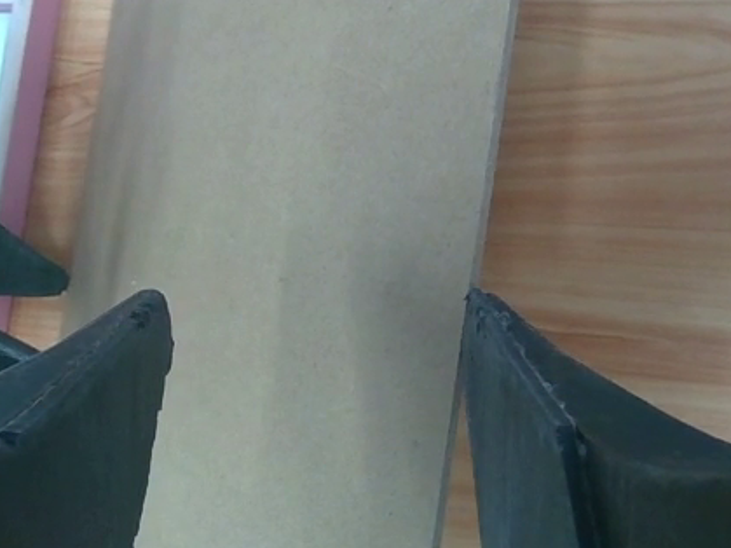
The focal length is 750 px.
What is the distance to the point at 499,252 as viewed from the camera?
1.023 feet

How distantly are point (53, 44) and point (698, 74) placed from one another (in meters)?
0.33

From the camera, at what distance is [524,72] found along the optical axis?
30.9cm

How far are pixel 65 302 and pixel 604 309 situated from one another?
27.2cm

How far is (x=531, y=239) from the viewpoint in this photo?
30.7 centimetres

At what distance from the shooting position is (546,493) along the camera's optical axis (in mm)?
79

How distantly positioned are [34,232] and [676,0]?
34.0 cm

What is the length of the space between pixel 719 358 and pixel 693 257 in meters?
0.04

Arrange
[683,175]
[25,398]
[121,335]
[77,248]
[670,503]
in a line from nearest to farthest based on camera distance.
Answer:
1. [670,503]
2. [25,398]
3. [121,335]
4. [683,175]
5. [77,248]

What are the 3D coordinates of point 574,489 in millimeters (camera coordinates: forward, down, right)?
(71, 20, 19)

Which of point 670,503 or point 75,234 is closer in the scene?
point 670,503

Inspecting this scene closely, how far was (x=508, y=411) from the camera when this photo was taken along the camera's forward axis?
0.10m

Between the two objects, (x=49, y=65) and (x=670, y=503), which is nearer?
(x=670, y=503)

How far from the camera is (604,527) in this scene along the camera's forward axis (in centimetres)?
6.4

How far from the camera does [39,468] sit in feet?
0.28

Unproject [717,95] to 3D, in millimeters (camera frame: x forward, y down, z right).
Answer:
(282, -68, 132)

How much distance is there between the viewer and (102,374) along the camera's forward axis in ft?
0.35

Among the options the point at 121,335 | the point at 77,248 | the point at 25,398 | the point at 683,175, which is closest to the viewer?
the point at 25,398

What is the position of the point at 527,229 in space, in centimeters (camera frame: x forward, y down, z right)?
(30.8, -1.9, 6.6)

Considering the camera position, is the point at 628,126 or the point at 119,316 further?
the point at 628,126

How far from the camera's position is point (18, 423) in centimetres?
8.4

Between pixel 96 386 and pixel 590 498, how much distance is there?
0.07 meters
